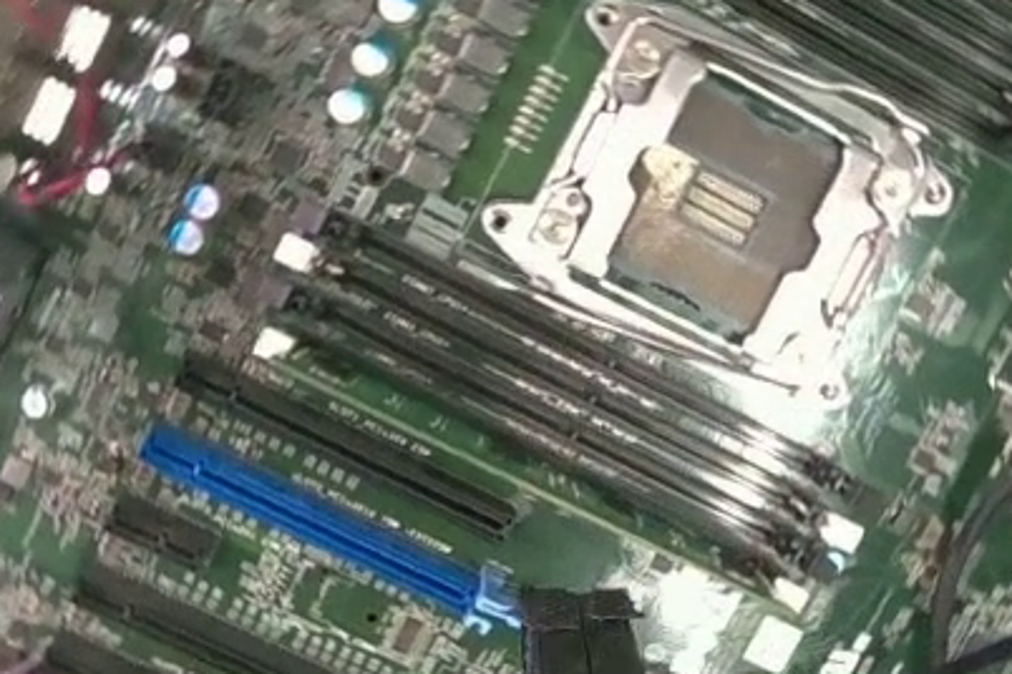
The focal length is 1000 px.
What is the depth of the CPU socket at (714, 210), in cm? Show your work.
Real size ≈ 7.6 cm
Edge pixels: (657, 344), (778, 62)
Size in the image = √((778 - 657)² + (344 - 62)²) = 307 px
Distance = focal length × real size / size in the image = 1000 × 7.6 / 307 = 24.8 cm
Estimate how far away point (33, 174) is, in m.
0.232
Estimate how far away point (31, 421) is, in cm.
24.9
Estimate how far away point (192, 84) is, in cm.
23.9
